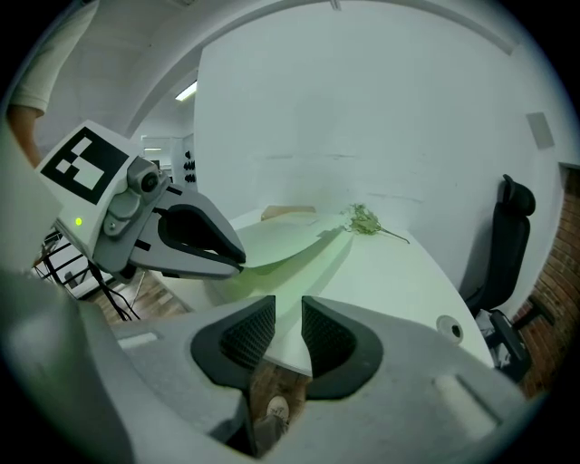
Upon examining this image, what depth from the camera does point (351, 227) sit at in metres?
0.482

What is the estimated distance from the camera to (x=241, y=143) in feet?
2.343

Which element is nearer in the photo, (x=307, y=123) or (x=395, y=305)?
(x=395, y=305)

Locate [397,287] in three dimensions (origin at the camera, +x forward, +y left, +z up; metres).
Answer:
(0.257, -0.258, -0.140)

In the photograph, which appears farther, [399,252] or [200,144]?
[200,144]

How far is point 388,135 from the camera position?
0.451m

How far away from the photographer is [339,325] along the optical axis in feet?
0.200

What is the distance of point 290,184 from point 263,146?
0.871 feet

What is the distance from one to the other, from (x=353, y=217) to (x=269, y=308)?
48.7 centimetres

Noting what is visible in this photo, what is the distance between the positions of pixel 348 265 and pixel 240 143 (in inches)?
33.33

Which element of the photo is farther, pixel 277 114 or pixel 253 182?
pixel 253 182

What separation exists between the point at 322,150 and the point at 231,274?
25.89 inches

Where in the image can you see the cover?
(281,240)

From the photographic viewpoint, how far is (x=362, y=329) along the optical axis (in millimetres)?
53

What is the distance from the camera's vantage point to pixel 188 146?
3577mm

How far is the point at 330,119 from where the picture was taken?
20.27 inches

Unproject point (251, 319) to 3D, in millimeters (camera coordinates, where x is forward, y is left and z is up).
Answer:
(73, 23, -56)

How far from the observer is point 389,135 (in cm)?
44.9
